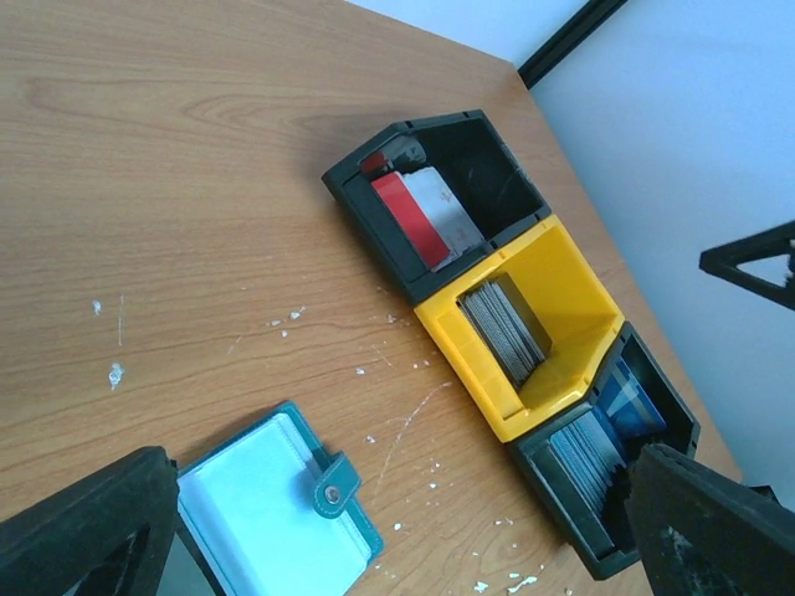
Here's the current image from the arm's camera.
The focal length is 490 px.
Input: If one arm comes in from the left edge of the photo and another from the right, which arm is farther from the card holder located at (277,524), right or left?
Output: right
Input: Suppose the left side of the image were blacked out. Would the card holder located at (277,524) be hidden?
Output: yes
